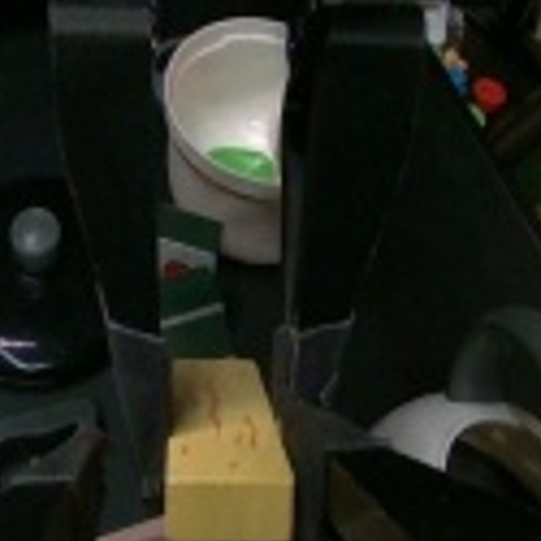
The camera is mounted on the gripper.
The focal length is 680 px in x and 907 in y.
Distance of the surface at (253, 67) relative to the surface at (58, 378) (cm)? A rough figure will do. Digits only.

22

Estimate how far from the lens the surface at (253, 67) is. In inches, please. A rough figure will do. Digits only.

19

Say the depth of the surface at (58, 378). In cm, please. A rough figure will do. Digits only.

34

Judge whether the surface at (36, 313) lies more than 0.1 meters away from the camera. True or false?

true

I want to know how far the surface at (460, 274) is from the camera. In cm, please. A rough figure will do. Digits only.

45

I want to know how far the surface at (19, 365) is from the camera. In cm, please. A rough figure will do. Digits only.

33

